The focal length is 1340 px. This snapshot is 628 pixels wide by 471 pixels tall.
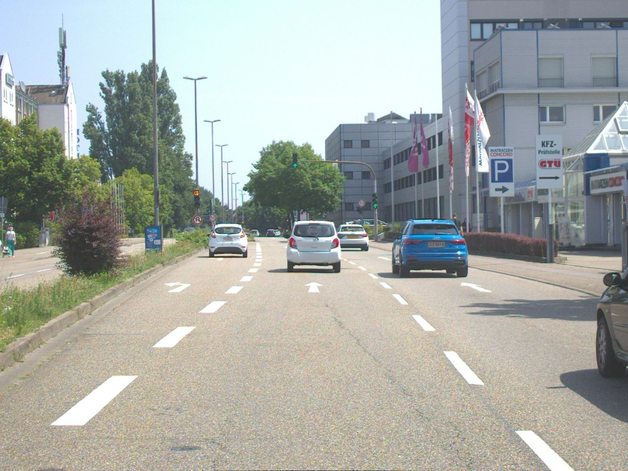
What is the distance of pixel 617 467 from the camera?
341 inches

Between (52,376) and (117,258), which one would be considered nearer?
(52,376)

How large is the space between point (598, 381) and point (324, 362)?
10.6ft

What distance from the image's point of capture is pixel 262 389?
1271cm

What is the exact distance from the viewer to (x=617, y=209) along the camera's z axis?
65.6 meters

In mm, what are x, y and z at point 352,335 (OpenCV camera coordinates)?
(535, 1390, 18820)

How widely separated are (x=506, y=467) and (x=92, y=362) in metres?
7.40

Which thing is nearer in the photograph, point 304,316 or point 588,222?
point 304,316

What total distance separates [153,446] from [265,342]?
8377 mm

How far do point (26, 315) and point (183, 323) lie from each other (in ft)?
14.9

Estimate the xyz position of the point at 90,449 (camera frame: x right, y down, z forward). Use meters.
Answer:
(-1.55, 1.47, 9.31)

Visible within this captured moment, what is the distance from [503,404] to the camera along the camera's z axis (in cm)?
1170

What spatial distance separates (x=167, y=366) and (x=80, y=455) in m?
5.56

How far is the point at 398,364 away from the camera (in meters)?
15.0

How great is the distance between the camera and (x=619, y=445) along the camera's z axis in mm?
9588

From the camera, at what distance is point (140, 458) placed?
8.91 metres

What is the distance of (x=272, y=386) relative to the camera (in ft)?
42.9

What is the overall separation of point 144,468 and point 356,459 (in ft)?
4.60

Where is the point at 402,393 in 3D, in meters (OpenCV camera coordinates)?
(0.82, 1.45, 12.43)

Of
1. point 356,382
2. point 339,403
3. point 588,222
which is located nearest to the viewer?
point 339,403

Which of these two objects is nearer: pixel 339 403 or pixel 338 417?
pixel 338 417

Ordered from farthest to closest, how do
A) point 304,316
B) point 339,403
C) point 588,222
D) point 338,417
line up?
point 588,222 > point 304,316 > point 339,403 > point 338,417

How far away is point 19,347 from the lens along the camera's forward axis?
14886mm
